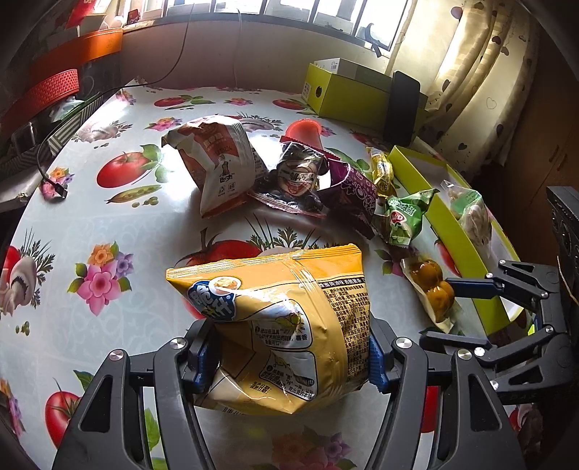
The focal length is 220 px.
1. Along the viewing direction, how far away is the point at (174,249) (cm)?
About 14.2 cm
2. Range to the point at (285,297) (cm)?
About 7.5 cm
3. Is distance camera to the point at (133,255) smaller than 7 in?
Yep
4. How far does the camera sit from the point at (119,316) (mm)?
About 103 mm
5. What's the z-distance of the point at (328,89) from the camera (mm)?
About 339 mm
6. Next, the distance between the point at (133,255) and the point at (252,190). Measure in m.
About 0.108 m
